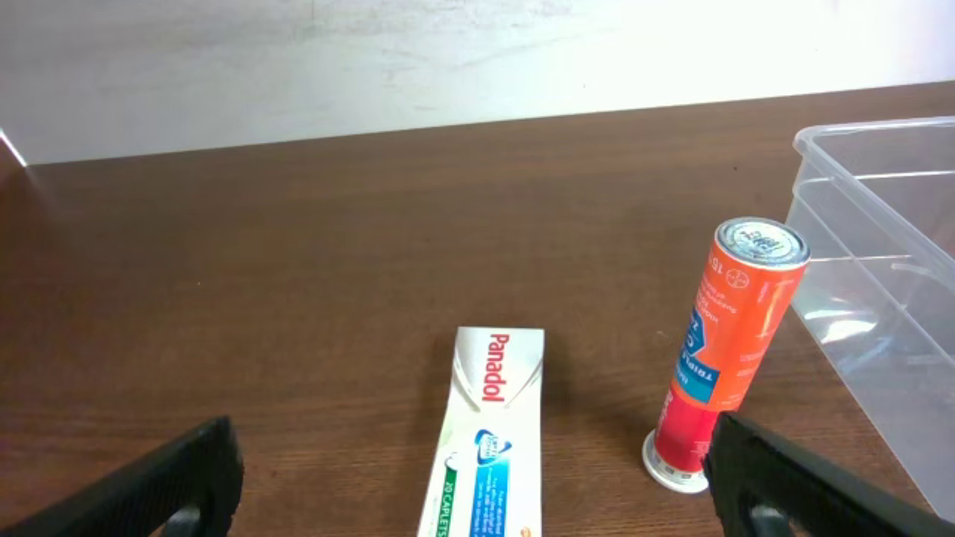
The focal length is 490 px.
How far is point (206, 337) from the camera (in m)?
0.337
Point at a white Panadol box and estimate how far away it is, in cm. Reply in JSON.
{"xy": [482, 500], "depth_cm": 20.4}
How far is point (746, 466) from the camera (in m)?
0.082
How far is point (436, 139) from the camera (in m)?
0.565
